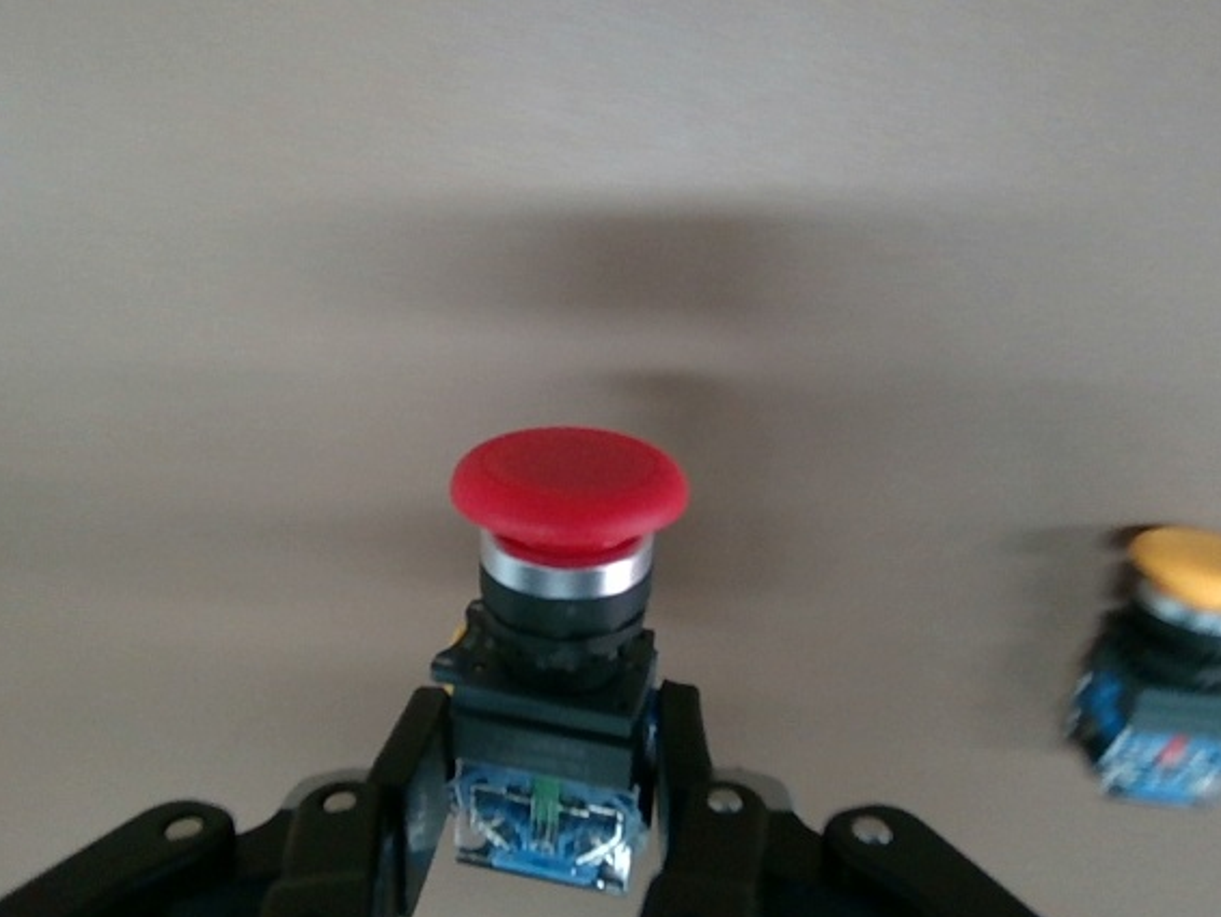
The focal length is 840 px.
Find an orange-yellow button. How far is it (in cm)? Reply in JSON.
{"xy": [1191, 657], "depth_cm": 24.1}
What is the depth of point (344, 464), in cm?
27.2
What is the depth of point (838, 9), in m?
0.223
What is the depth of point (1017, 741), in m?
0.282
